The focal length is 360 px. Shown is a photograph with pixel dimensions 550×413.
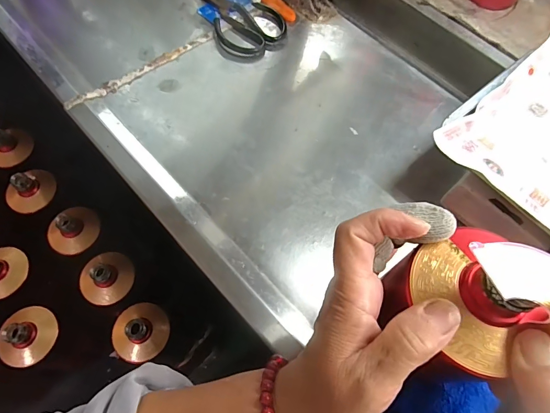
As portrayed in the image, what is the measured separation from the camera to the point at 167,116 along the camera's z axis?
467 millimetres

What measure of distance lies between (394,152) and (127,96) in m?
0.351

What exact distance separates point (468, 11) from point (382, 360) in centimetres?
58.7

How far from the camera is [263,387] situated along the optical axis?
212mm

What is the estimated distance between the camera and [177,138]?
18.35 inches

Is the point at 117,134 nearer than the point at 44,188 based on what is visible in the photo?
Yes

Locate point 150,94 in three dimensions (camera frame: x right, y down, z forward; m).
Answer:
(-0.165, -0.148, 0.475)

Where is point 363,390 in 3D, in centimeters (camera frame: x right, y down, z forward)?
(4.2, 8.7, 17.0)

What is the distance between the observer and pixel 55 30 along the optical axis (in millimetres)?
514

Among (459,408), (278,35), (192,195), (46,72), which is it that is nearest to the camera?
(459,408)

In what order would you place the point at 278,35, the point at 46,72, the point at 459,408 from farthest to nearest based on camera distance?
the point at 278,35 > the point at 46,72 > the point at 459,408

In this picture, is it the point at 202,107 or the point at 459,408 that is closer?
the point at 459,408

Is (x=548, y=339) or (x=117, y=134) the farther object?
(x=117, y=134)

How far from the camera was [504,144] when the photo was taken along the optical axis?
0.403m

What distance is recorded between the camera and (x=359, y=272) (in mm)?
189

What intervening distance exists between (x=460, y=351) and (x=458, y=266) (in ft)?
0.142

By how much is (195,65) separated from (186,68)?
0.014 metres

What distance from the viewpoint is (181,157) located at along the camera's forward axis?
0.466 metres

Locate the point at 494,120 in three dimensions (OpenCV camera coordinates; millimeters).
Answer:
(249, -97, 411)

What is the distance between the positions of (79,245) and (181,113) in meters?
0.274

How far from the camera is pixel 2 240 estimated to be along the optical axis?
0.576 m

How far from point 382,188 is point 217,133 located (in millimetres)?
234

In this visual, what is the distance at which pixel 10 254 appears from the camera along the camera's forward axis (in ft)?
1.785
